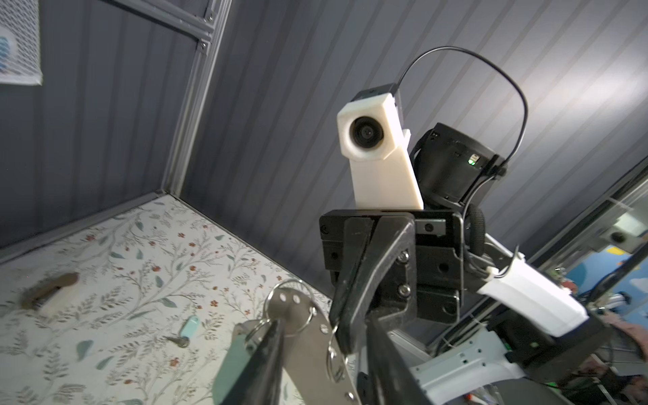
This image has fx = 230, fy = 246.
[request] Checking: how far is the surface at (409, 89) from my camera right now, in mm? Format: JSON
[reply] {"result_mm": 538}
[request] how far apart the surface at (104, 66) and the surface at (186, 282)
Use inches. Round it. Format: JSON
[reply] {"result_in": 17}
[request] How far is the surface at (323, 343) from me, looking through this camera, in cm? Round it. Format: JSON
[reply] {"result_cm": 10}
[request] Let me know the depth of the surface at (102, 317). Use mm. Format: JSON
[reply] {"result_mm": 406}
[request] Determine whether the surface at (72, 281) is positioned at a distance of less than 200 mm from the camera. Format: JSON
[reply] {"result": false}
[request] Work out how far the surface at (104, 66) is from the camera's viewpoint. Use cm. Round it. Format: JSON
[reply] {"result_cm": 41}
